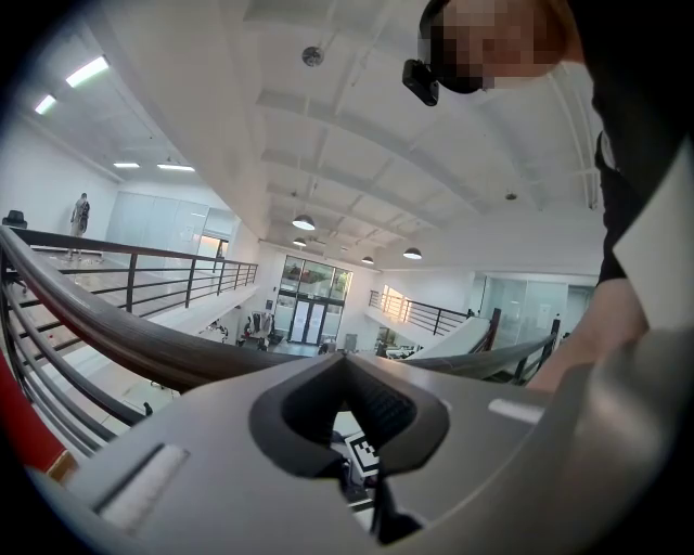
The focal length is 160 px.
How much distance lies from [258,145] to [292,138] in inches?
26.23

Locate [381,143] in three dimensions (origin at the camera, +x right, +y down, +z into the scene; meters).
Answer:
(0.516, -2.039, 2.018)

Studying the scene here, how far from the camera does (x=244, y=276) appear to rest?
4773 mm

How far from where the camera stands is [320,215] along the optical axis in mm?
5089

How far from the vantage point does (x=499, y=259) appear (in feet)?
8.715

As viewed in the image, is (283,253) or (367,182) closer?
(367,182)

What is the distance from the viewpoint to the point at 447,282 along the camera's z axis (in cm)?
413.8

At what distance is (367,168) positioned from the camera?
2.855 m

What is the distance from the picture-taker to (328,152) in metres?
2.580

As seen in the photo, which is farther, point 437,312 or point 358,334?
point 358,334

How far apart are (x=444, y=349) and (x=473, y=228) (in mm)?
2940

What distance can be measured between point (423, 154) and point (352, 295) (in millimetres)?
5929

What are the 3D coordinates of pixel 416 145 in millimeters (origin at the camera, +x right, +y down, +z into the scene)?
(1081, -2058, 1995)

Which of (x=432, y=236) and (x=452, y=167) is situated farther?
(x=432, y=236)

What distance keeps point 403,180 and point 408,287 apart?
3.555 meters

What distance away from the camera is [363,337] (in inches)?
297.02

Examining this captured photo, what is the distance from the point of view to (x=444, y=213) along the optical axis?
11.924 ft

